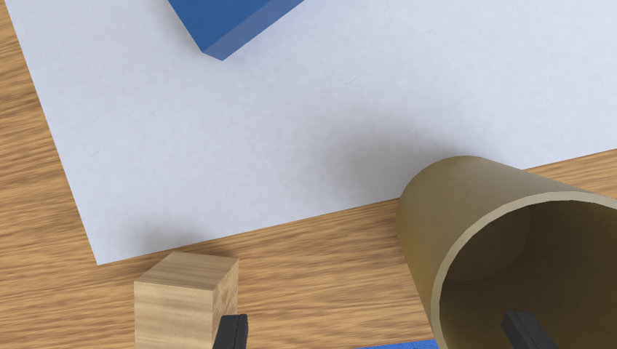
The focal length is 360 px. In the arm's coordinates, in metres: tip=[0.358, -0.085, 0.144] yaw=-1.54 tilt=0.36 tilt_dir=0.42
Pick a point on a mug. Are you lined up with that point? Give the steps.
Mug: at (509, 254)
Spot straight below the gripper: (364, 215)
Offset right in the image ≈ 0.092 m
Offset up in the image ≈ -0.022 m
Image right, in the arm's axes = (cos(yaw), sin(yaw)) = (cos(-1.54), sin(-1.54)) = (0.031, -1.000)
Image up, in the arm's axes = (-sin(yaw), cos(yaw)) = (1.000, 0.031)
Move = offset right · image right + offset up · image up = 0.092 · (0.031, -1.000) + (-0.022) · (1.000, 0.031) = (-0.019, -0.093) m
Target = tip + move = (0.358, -0.085) + (-0.019, -0.093) = (0.339, -0.178) m
Distance to move = √((-0.019)² + (-0.093)²) = 0.095 m
Lined up (within 0.02 m)? 0.095 ≥ 0.02, so no
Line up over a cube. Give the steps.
Cube: at (184, 301)
Spot straight below the gripper: (364, 215)
Offset right in the image ≈ -0.105 m
Offset up in the image ≈ -0.043 m
Image right, in the arm's axes = (cos(yaw), sin(yaw)) = (cos(-1.54), sin(-1.54)) = (0.031, -1.000)
Image up, in the arm's axes = (-sin(yaw), cos(yaw)) = (1.000, 0.031)
Move = offset right · image right + offset up · image up = -0.105 · (0.031, -1.000) + (-0.043) · (1.000, 0.031) = (-0.046, 0.104) m
Target = tip + move = (0.358, -0.085) + (-0.046, 0.104) = (0.312, 0.019) m
Distance to move = √((-0.046)² + 0.104²) = 0.114 m
Lined up to begin with (within 0.02 m)? 0.114 ≥ 0.02, so no
